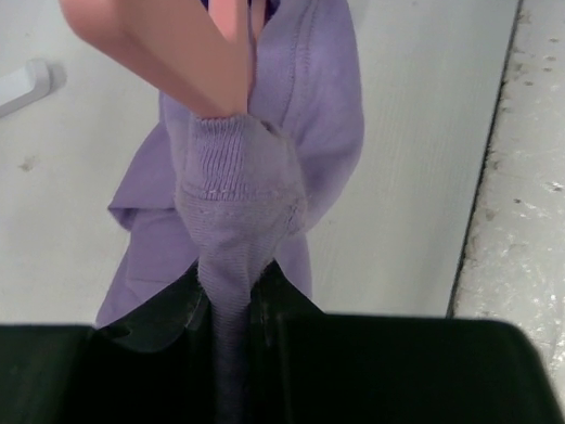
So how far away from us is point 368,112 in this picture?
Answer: 40.9 cm or so.
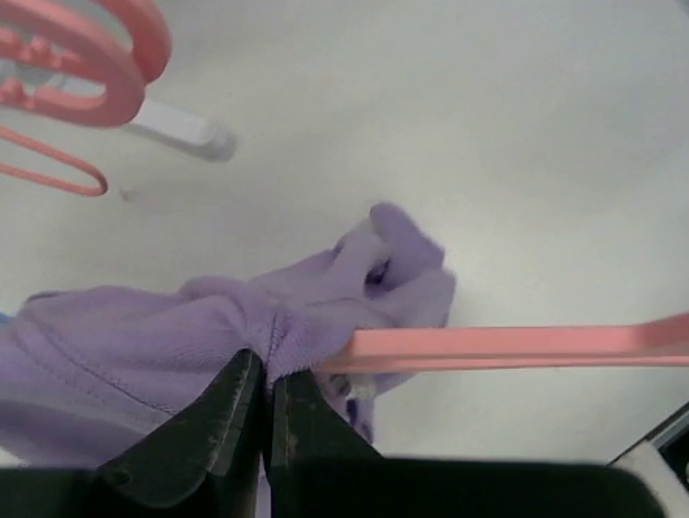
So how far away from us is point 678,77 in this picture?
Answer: 68.6 cm or so.
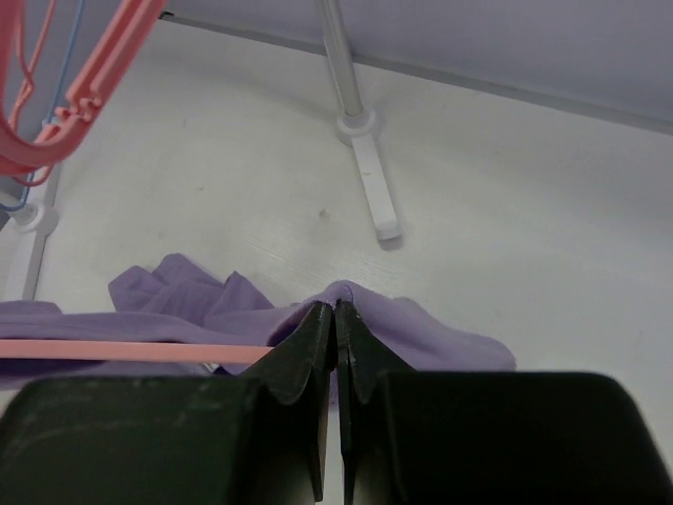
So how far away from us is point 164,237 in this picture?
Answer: 58.7 cm or so.
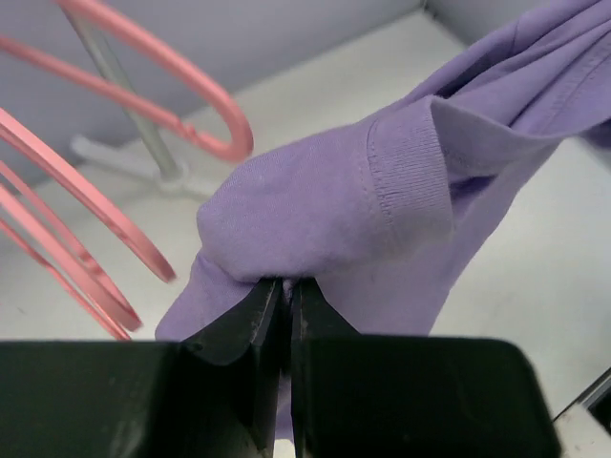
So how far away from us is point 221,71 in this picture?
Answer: 67.3 cm or so.
